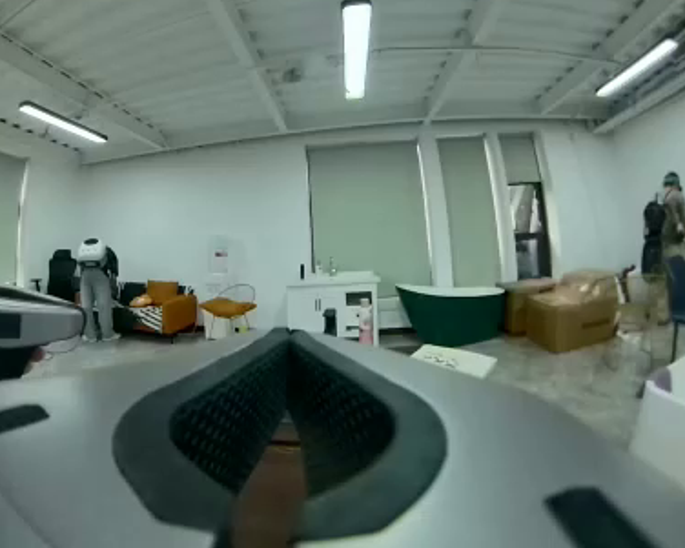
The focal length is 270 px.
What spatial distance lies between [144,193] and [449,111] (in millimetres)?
4507

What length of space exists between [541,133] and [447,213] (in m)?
1.986

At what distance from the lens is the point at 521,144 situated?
11.342 ft

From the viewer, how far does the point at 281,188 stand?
11.221 ft

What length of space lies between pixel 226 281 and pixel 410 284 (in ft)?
7.712

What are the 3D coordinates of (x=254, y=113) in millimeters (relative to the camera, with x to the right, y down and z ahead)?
(-1057, -1951, 2860)

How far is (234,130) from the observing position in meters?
3.095

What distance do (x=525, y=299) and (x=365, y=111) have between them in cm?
285.7

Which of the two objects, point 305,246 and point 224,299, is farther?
point 305,246

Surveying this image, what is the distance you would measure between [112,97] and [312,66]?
90.49 inches

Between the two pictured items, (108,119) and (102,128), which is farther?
(102,128)

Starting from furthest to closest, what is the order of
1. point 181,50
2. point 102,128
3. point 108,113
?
point 102,128 > point 108,113 > point 181,50

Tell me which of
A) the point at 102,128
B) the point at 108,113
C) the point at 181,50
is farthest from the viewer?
the point at 102,128

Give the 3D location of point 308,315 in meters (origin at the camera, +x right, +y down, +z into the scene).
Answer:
(-0.355, 0.459, 3.034)

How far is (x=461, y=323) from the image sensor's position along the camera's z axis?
289.9 cm

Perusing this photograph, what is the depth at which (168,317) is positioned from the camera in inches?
116.11

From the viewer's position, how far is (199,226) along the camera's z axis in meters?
3.413

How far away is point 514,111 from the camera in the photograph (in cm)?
304.8

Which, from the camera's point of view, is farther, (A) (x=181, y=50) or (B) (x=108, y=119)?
(B) (x=108, y=119)

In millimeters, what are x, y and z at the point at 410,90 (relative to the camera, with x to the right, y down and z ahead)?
(862, -2024, 2678)

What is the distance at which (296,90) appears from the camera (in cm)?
245.5

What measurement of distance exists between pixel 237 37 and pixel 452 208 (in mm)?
3131

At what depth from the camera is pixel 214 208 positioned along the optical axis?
340.0 centimetres
